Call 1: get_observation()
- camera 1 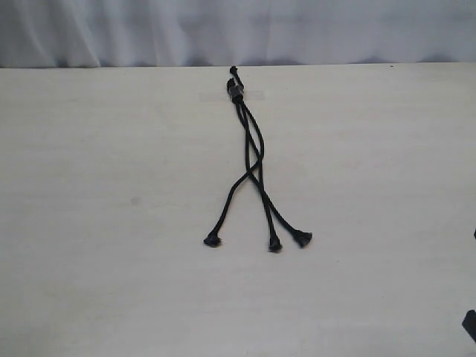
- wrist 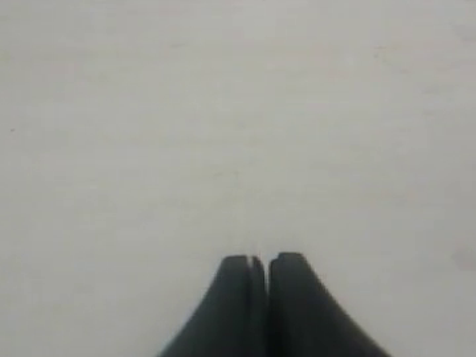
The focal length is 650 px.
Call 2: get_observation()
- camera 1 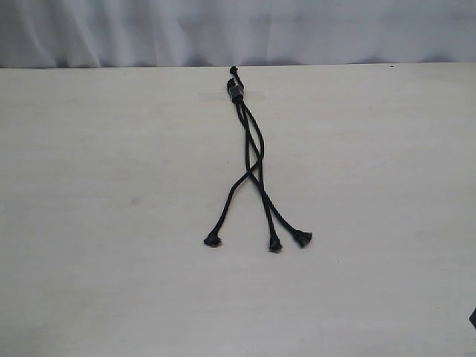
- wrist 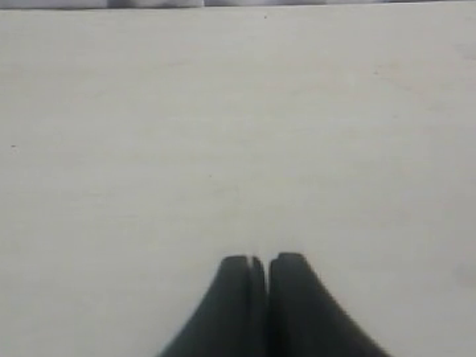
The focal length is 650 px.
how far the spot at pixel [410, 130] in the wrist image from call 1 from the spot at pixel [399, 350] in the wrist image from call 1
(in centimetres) 19.3 cm
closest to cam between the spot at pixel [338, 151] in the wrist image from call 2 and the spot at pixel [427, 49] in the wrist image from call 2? the spot at pixel [338, 151] in the wrist image from call 2
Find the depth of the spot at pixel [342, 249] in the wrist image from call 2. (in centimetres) 38.2 cm
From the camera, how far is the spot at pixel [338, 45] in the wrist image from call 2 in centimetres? 59.3 cm
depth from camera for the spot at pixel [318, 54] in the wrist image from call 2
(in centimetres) 57.8 cm
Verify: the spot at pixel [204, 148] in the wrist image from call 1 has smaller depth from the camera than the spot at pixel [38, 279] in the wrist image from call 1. nope
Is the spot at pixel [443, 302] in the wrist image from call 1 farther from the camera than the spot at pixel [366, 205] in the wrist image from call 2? nope
